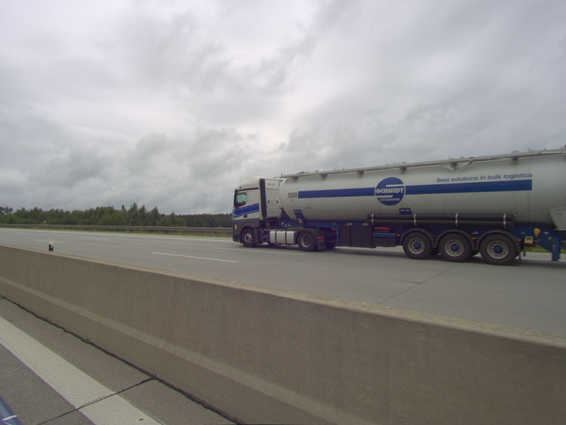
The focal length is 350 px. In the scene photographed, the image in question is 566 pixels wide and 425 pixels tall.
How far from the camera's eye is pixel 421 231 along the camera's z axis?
1431 centimetres

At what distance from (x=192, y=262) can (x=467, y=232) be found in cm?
1032

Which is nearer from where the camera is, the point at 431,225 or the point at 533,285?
the point at 533,285

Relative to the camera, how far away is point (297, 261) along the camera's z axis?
1366 centimetres

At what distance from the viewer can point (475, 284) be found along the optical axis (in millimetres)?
8923

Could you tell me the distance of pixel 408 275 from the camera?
10336mm

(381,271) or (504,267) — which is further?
(504,267)

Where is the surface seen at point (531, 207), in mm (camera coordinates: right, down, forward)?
(8046, -154, 11996)

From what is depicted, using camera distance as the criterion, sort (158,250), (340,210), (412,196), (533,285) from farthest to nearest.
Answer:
(158,250) → (340,210) → (412,196) → (533,285)

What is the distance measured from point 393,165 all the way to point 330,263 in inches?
186

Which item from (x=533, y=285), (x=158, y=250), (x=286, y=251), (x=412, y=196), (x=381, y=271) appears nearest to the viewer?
(x=533, y=285)

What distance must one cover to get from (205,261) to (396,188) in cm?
808

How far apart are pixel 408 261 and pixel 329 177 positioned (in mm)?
5208

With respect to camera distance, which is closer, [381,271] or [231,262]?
[381,271]

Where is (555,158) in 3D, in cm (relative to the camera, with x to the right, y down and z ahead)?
(859, -167, 1174)

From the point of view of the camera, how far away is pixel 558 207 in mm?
11563

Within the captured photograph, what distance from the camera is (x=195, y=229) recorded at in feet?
104

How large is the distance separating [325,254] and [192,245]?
29.8ft

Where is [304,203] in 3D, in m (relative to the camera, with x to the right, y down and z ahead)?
(1.13, -0.48, 18.92)

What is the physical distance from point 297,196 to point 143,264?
332 inches

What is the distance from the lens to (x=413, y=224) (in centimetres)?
1447

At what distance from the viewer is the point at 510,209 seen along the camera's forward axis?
12.3 m

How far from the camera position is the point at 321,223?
17.1 meters
